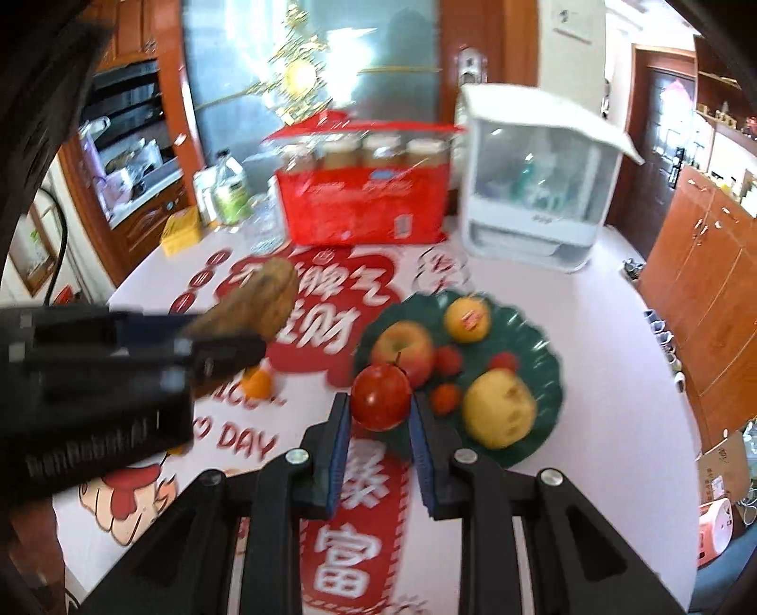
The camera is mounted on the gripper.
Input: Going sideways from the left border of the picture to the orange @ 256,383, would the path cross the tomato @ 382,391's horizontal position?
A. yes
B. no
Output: B. no
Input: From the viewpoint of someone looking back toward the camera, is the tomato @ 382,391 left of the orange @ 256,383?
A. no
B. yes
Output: B. yes
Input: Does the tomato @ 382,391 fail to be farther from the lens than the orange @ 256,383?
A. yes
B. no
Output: A. yes
